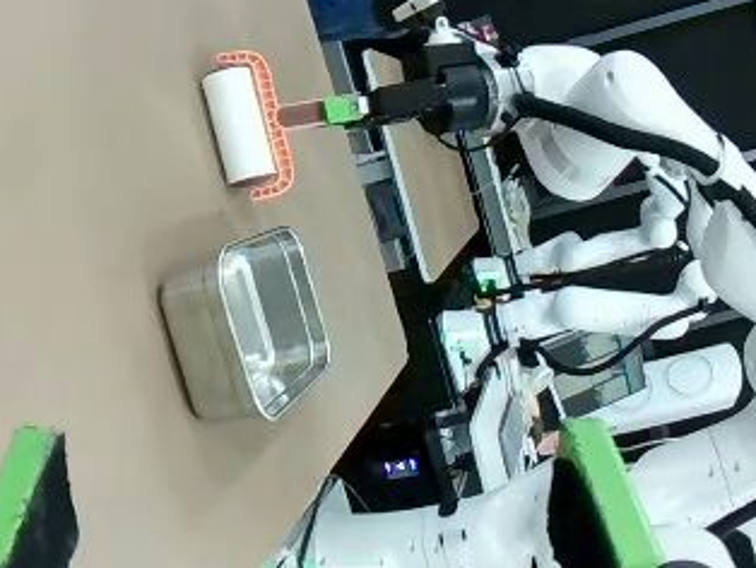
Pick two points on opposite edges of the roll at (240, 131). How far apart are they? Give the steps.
Actual span ≈ 10.6 cm
Opposite edges: (223, 67), (254, 183)
Span in pixels = √((254 − 223)² + (183 − 67)²) = 120 px
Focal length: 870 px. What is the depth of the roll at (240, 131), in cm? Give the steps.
Depth = focal length × actual span ÷ span in pixels = 870 × 10.6 ÷ 120 = 76.8 cm
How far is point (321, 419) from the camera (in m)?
0.826
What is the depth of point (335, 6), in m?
2.183
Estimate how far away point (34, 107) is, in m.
0.522
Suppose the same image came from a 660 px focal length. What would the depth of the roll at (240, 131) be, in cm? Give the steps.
Depth = focal length × actual span ÷ span in pixels = 660 × 10.6 ÷ 120 = 58.3 cm
